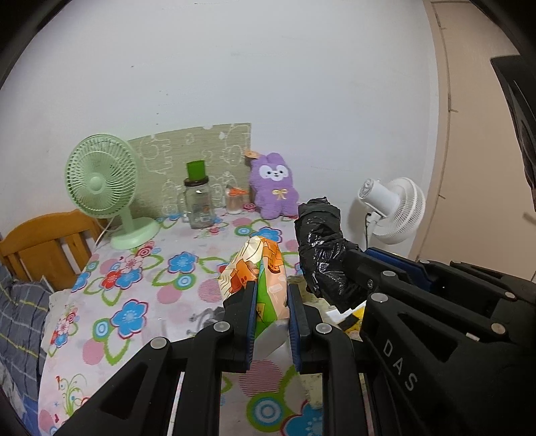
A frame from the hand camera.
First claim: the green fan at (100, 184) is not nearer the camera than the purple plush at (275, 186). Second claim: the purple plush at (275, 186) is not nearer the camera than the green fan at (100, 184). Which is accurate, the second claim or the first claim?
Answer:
The second claim
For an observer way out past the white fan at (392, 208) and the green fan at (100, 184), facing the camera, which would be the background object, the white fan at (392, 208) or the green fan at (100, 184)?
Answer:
The green fan
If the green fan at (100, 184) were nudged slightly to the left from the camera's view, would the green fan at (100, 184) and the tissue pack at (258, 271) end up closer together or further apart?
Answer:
Further apart
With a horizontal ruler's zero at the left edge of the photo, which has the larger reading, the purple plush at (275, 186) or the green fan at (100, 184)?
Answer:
The purple plush
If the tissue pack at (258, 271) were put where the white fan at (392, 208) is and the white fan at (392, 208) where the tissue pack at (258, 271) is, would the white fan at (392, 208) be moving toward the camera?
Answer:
Yes
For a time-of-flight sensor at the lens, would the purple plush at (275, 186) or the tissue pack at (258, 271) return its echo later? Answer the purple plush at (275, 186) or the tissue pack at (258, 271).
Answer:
The purple plush
